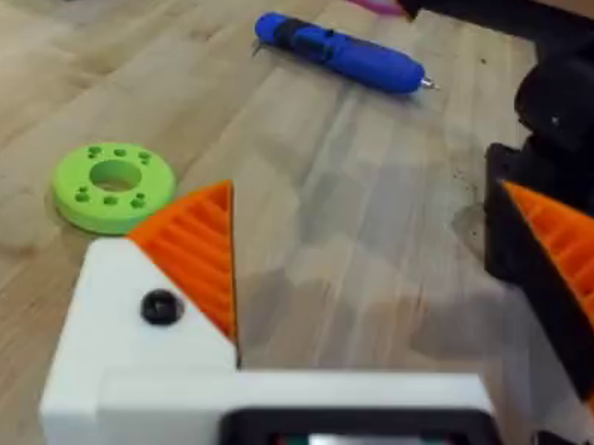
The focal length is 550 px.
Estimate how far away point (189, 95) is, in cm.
54.8
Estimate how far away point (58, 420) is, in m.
0.10
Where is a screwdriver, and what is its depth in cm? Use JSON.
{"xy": [379, 67], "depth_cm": 60.9}
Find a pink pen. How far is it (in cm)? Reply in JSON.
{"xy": [373, 0], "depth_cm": 85.3}
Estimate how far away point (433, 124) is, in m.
0.59
